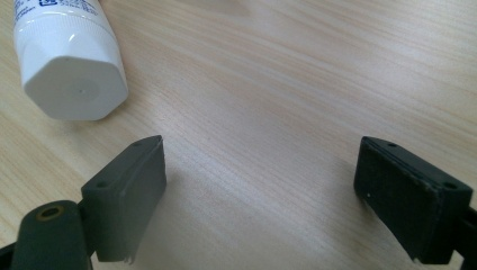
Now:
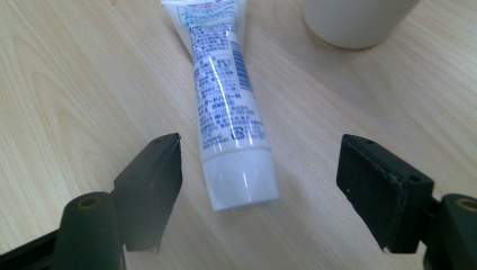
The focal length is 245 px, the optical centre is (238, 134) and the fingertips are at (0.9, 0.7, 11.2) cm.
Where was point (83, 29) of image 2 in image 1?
out of view
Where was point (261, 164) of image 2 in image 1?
[83, 30]
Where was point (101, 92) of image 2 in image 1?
out of view
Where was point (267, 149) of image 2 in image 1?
[96, 23]
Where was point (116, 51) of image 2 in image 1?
out of view
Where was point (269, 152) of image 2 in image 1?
[101, 27]
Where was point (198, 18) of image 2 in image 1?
out of view
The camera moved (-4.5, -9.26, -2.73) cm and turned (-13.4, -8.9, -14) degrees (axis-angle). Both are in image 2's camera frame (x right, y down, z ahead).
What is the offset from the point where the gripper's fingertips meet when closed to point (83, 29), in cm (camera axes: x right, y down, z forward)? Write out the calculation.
In image 1: out of view, so can't triangulate
Estimated depth: about 19.2 cm
Right of the camera = (x - centre x) * depth / focal length = (83 - 238) * 19.2 / 245 = -12.1 cm
Down from the camera = (y - centre y) * depth / focal length = (29 - 134) * 19.2 / 245 = -8.2 cm
Offset = (right, down, depth) - fingertips = (-12.1, -8.2, 19.2) - (0.9, 0.7, 11.2) = (-13.0, -8.9, 8.0) cm
Would the fingertips close on that exact spot? no
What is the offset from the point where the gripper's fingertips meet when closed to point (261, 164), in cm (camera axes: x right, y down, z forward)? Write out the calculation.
In image 1: (83, 30)
Lens distortion: small
Corrected for the turn = (83, 30) rotated by (13.4, 8.9, 14) degrees = (151, -69)
Disparity in y = -69 - 164 = -233 px
Pixels from centre = -69 - 134 = -203 px
Depth = (focal length * move down - pixels from centre * move ahead) / disparity = (245 * (-9.26) - (-203) * (-2.73)) / (-233) = (-2268.7 - 554.19) / (-233) = -2822.89 / (-233) = 12.1 cm
Right of the camera = (x - centre x) * depth / focal length = (261 - 238) * 12.1 / 245 = 1.1 cm
Down from the camera = (y - centre y) * depth / focal length = (164 - 134) * 12.1 / 245 = 1.5 cm
Offset = (right, down, depth) - fingertips = (1.1, 1.5, 12.1) - (0.9, 0.7, 11.2) = (0.2, 0.8, 0.9) cm
Would the fingertips close on that exact spot? maybe
